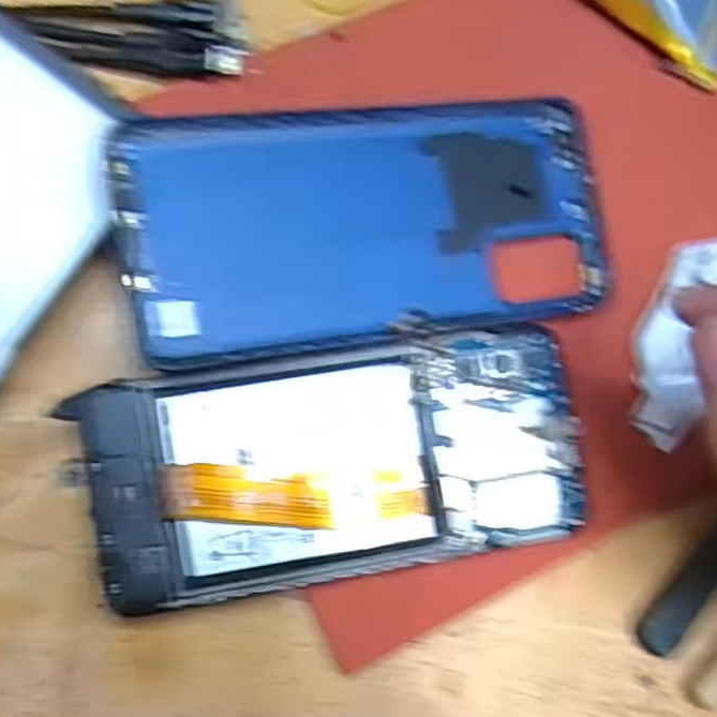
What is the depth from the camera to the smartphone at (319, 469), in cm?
23.4
